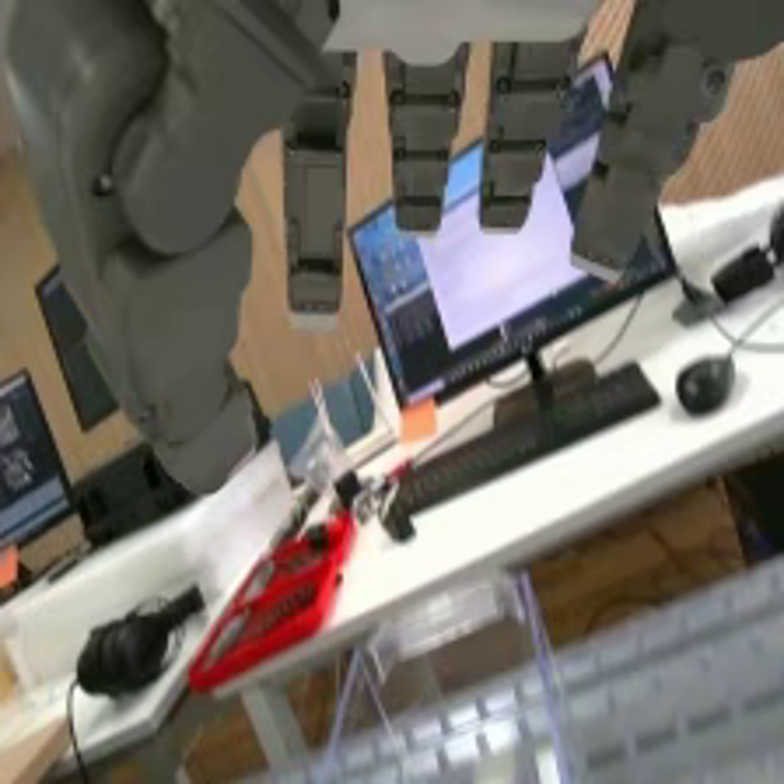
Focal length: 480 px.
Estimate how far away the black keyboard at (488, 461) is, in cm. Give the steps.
Actual span ≈ 43.2 cm
Opposite edges: (384, 517), (647, 378)
Span in pixels = sqrt((647 - 384)^2 + (517 - 378)^2) = 297 px
Depth = focal length * actual span / span in pixels = 480 * 43.2 / 297 = 69.8 cm
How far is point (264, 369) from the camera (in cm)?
296.5
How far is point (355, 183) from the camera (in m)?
2.71
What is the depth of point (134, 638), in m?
0.74
